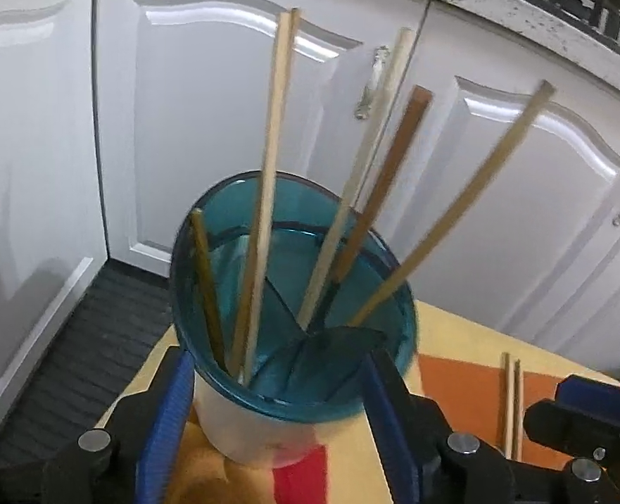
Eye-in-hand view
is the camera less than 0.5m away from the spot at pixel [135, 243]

nope

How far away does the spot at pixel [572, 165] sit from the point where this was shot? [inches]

roughly 21.0in

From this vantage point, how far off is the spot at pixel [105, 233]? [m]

roughly 0.835m

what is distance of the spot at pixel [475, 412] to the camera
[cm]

roughly 31.3cm

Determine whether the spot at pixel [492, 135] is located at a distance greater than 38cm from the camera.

yep

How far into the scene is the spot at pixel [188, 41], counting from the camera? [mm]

roughly 528mm

